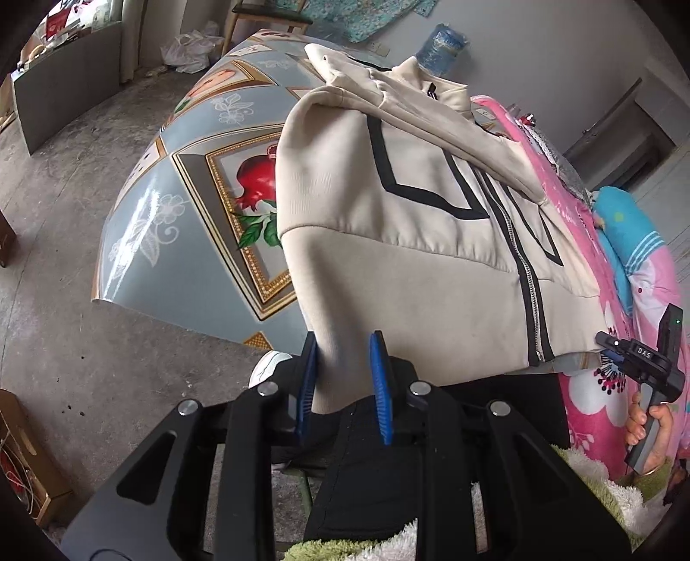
### Report the depth value at the spot at <320, 218>. Report lengths in centimetres.
15

### I'm wondering how far the spot at <372, 112> is from the spot at <236, 365>. Report lengths in centimetres.
54

### I'd like the distance from the camera to the spot at <222, 249>. Report lengths in centimetres.
13

### how far between the spot at <516, 417> and the spot at <320, 218>
Report lengths in centimetres.
13

### Depth of the spot at <406, 373> from the viewer (centimetres)?
9

### Looking at this photo, what's the depth of the spot at <372, 112> (centimetres)?
25

### What depth would a depth sensor at the camera report for the spot at <236, 365> (centimetres)?
53

### Estimate depth: the spot at <516, 417>. Report lengths in centimetres.
6

